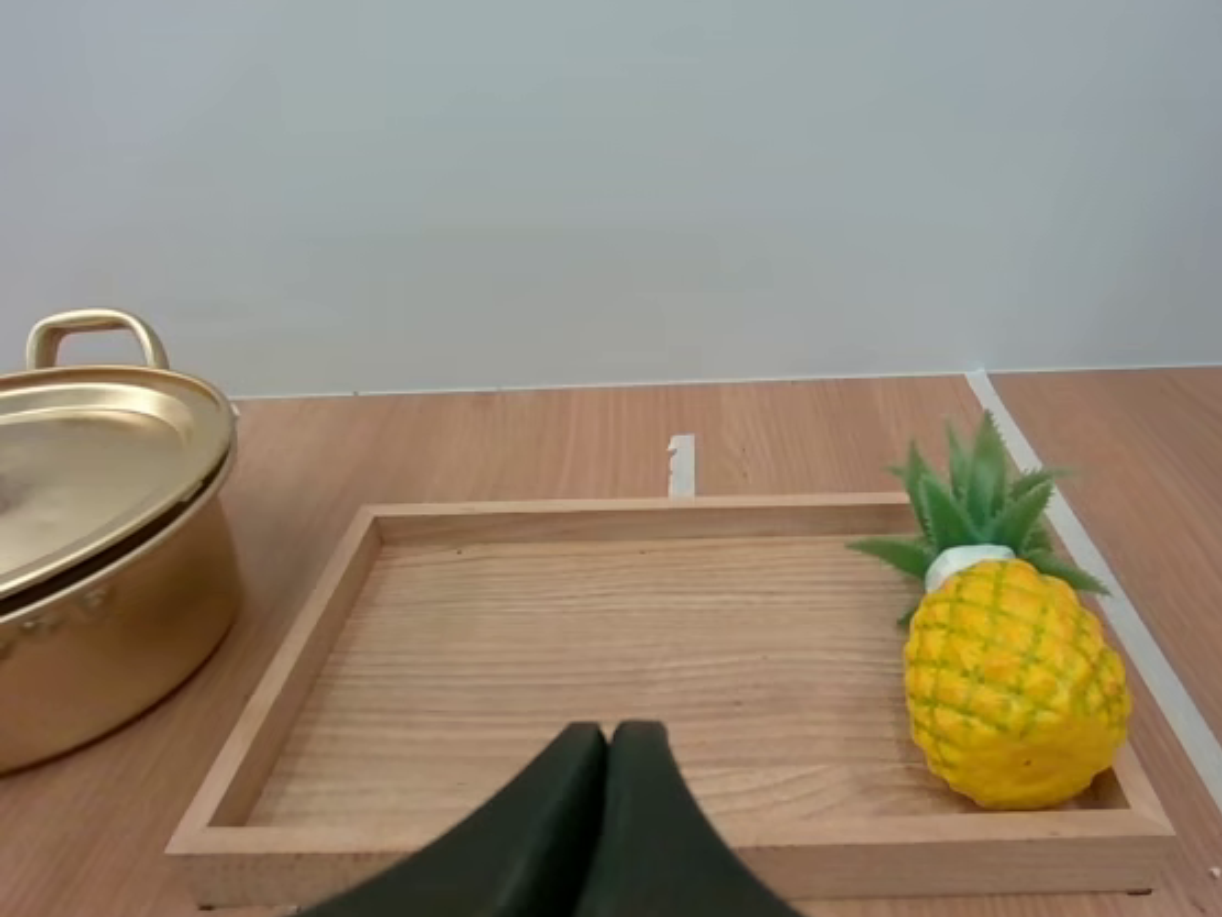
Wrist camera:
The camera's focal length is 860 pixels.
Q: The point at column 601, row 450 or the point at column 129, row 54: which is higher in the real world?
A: The point at column 129, row 54.
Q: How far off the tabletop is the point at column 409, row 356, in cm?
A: About 2.2cm.
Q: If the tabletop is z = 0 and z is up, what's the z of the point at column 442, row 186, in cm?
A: About 11.2cm.
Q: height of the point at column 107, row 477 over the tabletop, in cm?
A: About 7.1cm.
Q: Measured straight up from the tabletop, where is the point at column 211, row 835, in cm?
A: About 2.3cm.
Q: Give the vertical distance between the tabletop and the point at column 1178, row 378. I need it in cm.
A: About 0.0cm.
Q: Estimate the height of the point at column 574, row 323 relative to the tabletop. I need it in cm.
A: About 3.8cm.
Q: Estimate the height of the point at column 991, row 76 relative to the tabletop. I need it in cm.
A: About 15.2cm.
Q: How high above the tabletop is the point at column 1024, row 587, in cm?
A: About 6.6cm.
